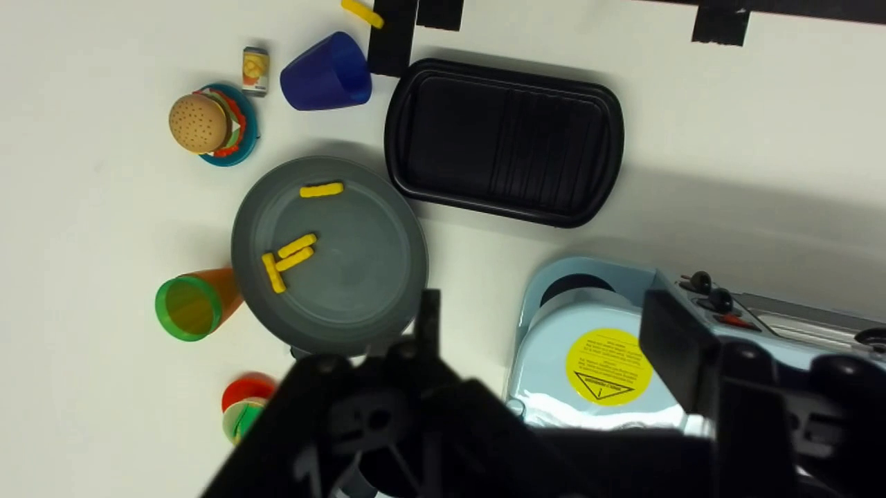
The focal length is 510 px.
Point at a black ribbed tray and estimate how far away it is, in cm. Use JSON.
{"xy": [450, 131], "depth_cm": 57.6}
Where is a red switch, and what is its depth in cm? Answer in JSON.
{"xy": [736, 320], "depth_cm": 39.4}
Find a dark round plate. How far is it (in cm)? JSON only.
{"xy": [360, 262], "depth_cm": 64.2}
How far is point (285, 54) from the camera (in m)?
0.59
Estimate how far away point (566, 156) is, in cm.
55.8
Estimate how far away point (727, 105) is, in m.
0.52
